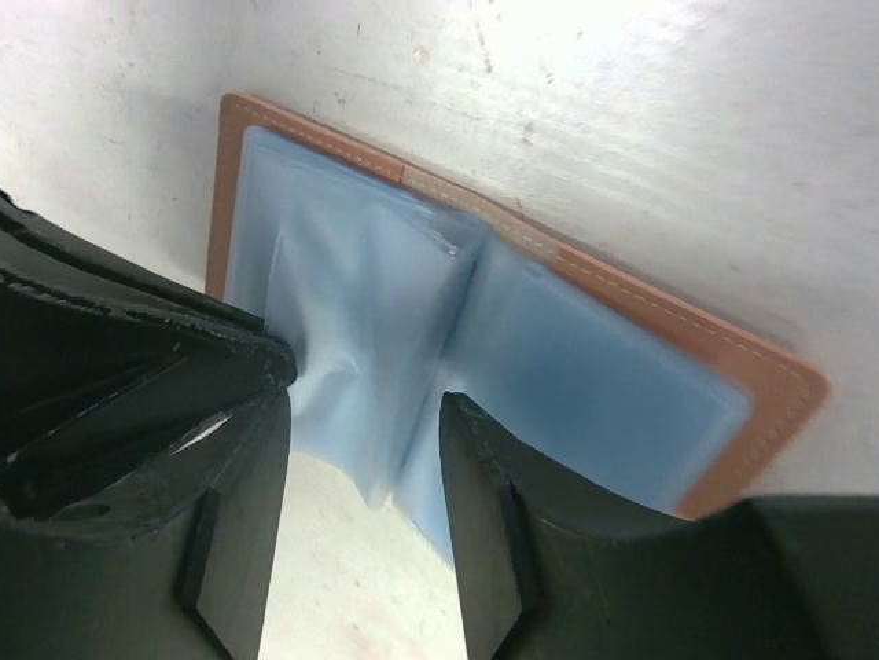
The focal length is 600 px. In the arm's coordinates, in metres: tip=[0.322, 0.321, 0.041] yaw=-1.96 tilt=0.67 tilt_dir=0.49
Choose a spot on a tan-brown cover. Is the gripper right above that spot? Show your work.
Tan-brown cover: pixel (780, 381)
Going straight down, the gripper lands at: (400, 367)
Offset right in the picture ~ 0.086 m
Offset up in the picture ~ 0.019 m (measured parallel to the ground, though from here the point appears below the landing spot)
Picture right, in the arm's axes = (cos(yaw), sin(yaw)) = (cos(-1.96), sin(-1.96)) = (-0.379, -0.925)
Picture up, in the arm's axes = (-sin(yaw), cos(yaw)) = (0.925, -0.379)
Move = offset right * picture right + offset up * picture up = 0.086 * (-0.379, -0.925) + 0.019 * (0.925, -0.379) = (-0.015, -0.087) m
Goal = tip + move = (0.322, 0.321) + (-0.015, -0.087) = (0.307, 0.234) m
Length of the move = sqrt((-0.015)**2 + (-0.087)**2) = 0.088 m
Lined up (within 0.02 m)? 0.088 >= 0.02, so no
